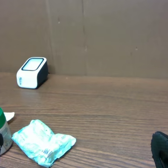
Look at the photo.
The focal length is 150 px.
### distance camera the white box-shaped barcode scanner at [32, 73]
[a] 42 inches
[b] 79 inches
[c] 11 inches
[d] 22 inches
d

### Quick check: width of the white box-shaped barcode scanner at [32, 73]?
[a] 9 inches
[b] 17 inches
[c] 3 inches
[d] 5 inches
d

